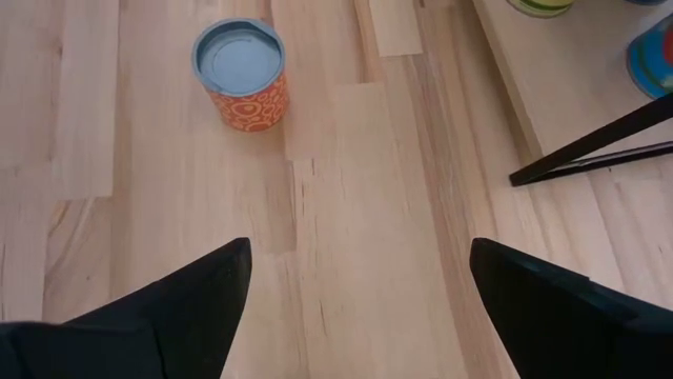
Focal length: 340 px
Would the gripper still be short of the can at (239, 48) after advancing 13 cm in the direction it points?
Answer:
Yep
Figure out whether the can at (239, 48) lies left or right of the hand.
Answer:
left
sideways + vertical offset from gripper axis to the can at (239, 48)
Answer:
8.1 cm left; 6.6 cm up
